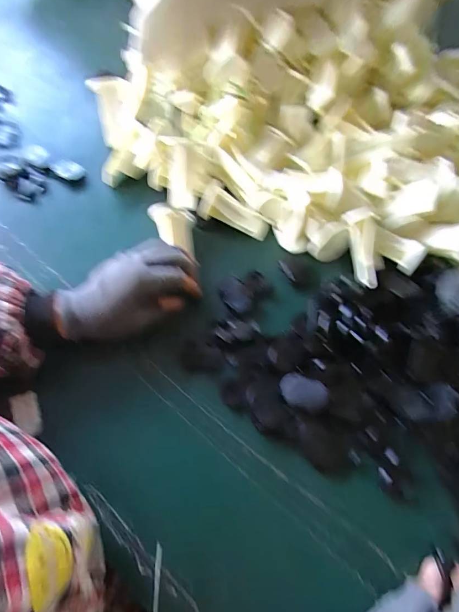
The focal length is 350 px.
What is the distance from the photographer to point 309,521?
311 millimetres

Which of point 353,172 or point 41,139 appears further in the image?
point 41,139

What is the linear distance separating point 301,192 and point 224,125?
11.9 cm

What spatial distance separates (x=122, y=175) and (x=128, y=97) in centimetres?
9.9

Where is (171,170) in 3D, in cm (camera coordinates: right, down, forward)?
(-7.4, -16.5, 45.7)

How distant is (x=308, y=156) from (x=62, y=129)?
13.83 inches

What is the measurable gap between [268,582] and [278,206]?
389 millimetres

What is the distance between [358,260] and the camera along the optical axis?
40.5 centimetres

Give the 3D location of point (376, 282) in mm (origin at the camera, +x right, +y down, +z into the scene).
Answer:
(157, -22, 395)

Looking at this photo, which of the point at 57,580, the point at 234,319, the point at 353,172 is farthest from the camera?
the point at 353,172

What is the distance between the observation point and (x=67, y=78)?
0.572 metres

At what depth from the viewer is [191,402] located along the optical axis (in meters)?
0.353

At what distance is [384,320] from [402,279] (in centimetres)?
6.5

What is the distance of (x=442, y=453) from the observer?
0.332 meters

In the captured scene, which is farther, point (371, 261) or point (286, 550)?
point (371, 261)

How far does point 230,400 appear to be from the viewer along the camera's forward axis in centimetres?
34.9

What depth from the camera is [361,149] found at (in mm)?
431

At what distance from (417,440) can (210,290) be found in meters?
0.260

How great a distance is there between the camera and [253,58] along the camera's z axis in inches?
18.19

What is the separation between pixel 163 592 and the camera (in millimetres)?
272

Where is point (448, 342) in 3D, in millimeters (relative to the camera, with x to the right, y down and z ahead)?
(217, 40, 363)

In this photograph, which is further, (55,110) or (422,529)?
(55,110)

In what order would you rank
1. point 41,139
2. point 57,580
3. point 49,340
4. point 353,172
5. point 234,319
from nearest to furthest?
point 57,580, point 49,340, point 234,319, point 353,172, point 41,139
